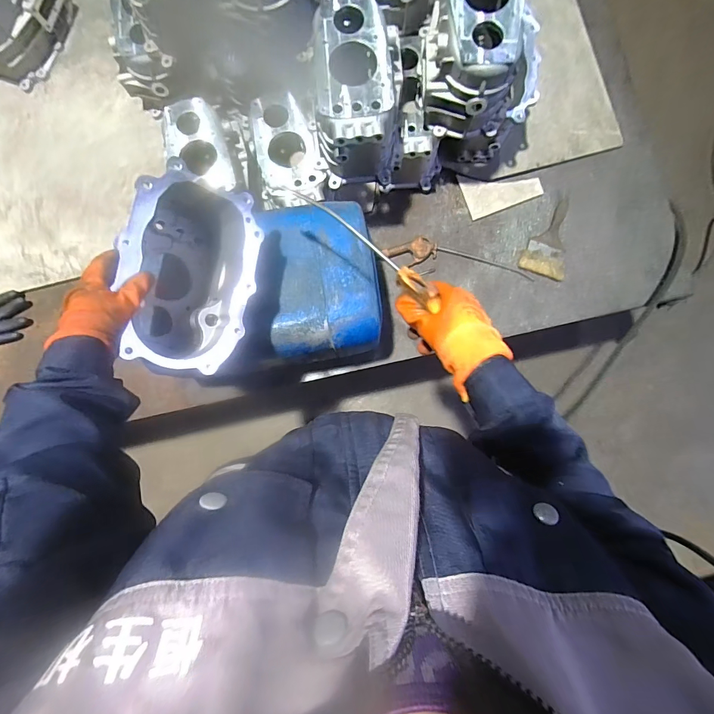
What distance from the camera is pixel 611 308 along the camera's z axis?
3.114ft

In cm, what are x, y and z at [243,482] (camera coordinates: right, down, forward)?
(-6.6, 7.3, 22.2)

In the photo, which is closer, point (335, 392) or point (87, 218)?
point (87, 218)

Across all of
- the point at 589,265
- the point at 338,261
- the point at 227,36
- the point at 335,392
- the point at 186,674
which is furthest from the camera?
the point at 335,392

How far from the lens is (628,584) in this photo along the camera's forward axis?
0.635 ft

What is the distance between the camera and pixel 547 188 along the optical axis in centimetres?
99.2

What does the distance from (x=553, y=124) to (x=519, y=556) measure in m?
1.182

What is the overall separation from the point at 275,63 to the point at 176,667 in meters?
1.004

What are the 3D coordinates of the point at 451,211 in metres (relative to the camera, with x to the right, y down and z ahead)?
(0.242, -0.373, 0.984)

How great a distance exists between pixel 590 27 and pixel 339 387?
1254 mm

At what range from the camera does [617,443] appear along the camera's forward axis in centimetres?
138.9

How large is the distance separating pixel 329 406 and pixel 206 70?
976 mm

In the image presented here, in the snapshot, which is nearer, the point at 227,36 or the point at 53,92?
the point at 227,36

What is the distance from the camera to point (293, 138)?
2.602 ft

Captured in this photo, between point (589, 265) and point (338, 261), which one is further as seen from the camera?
point (589, 265)

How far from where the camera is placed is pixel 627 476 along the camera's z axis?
1.385 metres

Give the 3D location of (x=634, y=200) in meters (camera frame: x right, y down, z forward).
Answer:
(0.719, -0.406, 0.996)

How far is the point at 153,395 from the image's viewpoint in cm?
93.5

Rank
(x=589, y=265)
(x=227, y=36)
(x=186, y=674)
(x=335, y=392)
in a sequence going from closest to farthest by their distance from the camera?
(x=186, y=674) → (x=227, y=36) → (x=589, y=265) → (x=335, y=392)

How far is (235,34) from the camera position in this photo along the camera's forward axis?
79.9 cm

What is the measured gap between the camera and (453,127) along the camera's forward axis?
78.7 centimetres

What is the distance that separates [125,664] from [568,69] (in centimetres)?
143.4

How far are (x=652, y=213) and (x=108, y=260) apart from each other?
1.198 meters
